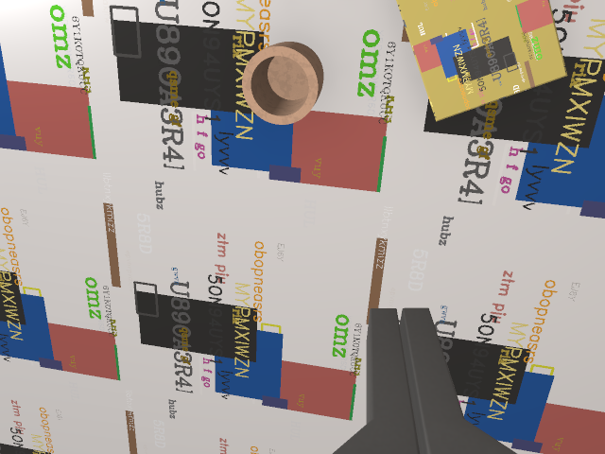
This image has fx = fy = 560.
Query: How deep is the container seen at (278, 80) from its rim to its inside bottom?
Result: 31mm
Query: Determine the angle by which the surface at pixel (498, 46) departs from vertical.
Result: 90°
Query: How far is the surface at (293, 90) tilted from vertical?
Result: 90°
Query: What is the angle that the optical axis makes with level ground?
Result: 63°
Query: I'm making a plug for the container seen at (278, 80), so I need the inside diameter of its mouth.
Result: 31mm
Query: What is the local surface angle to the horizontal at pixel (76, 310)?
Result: 0°
